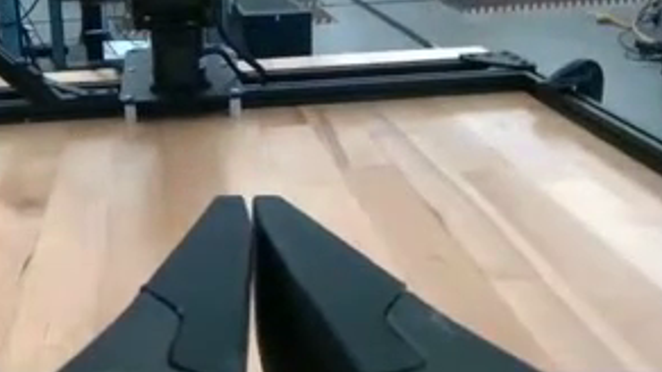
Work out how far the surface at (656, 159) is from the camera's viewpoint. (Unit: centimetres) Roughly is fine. Around 64 cm
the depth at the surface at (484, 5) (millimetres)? Around 5167 mm
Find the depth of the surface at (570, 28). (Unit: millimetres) Around 4841 mm
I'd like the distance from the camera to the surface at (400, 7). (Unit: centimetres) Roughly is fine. Around 497 cm
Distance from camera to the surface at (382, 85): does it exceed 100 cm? No
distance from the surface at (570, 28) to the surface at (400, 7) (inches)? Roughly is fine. Around 41 in
